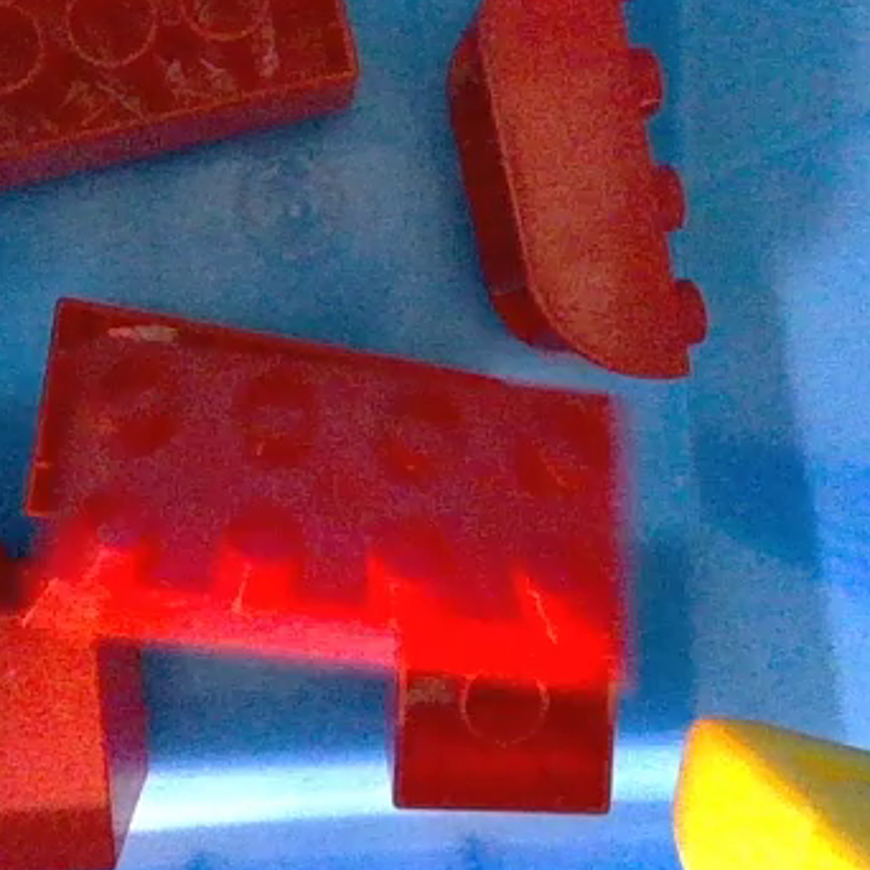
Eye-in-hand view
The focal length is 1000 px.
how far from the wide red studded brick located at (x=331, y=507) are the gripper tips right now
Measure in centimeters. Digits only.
3.3

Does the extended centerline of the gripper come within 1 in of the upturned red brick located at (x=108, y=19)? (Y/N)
N

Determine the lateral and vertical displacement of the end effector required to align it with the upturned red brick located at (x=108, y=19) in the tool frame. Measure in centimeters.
3.0 left, 5.9 up

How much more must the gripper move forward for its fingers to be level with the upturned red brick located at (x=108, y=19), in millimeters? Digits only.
80

